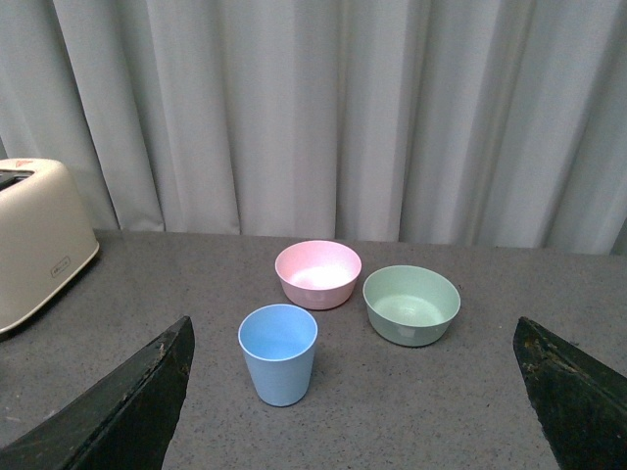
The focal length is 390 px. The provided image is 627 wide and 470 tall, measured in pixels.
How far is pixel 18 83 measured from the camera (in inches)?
22.24

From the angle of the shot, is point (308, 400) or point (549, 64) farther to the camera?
point (549, 64)

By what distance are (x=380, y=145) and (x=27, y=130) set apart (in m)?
0.55

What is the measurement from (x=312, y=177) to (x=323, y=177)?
0.066 ft

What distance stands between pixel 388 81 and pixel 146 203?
0.45 meters

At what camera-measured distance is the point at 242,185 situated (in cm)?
66.2

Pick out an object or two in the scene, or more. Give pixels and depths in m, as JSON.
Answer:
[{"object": "grey curtain", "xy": [313, 109], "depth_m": 0.569}]

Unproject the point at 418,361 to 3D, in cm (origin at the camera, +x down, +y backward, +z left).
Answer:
(14.1, -44.8, -12.1)

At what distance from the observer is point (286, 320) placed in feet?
1.37

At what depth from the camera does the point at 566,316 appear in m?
0.52

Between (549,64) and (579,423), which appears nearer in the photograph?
(579,423)

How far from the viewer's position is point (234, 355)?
0.46 meters

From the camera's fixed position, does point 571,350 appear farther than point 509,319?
No

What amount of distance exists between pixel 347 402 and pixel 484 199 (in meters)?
0.46

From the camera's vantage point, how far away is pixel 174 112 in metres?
0.57

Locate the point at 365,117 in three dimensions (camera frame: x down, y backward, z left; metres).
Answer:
(-0.187, -0.595, -0.079)

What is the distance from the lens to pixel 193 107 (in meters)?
0.57

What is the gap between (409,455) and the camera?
35.4 cm
